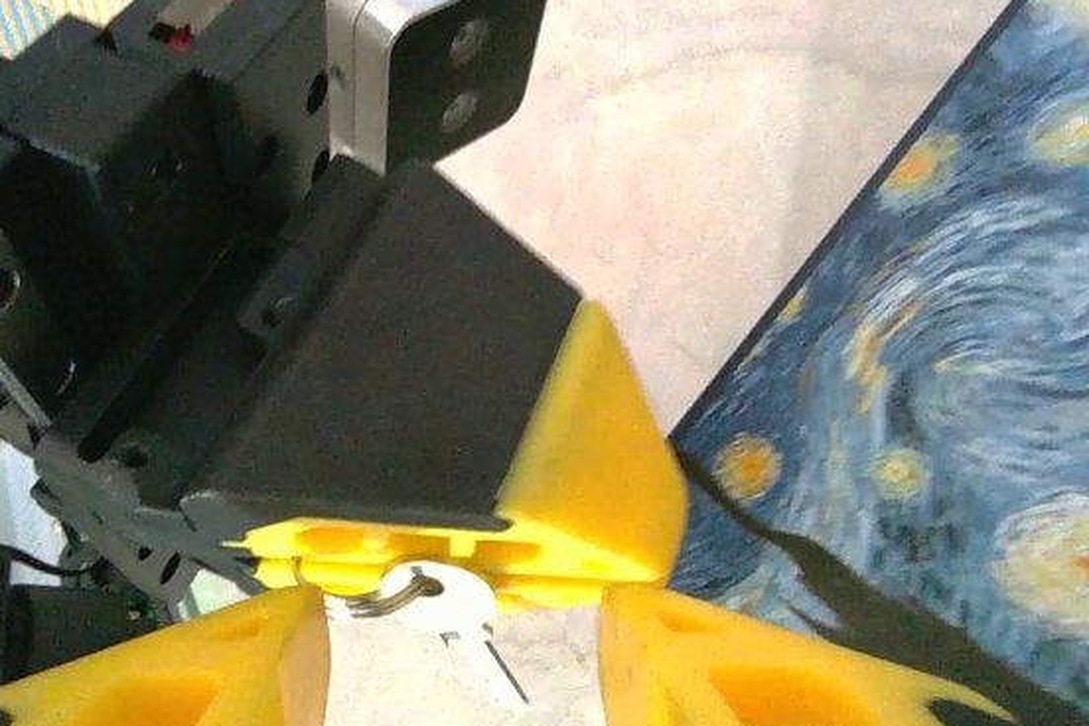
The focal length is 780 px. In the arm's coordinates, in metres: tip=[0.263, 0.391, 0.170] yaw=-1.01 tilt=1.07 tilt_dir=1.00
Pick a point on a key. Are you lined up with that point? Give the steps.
Key: pixel (454, 632)
Going straight down, the gripper lands at: (824, 668)
Error right in the image ≈ -0.024 m
Error up in the image ≈ 0.002 m
Image right, in the arm's axes = (cos(yaw), sin(yaw)) = (cos(-1.01), sin(-1.01)) = (0.532, -0.847)
Image up, in the arm's axes = (-sin(yaw), cos(yaw)) = (0.847, 0.532)
Move = error right · image right + error up · image up = -0.024 · (0.532, -0.847) + 0.002 · (0.847, 0.532) = (-0.011, 0.021) m
Target = tip + move = (0.263, 0.391) + (-0.011, 0.021) = (0.252, 0.412) m
Distance to move = √((-0.011)² + 0.021²) = 0.024 m
Lined up (within 0.02 m)? 0.024 ≥ 0.02, so no
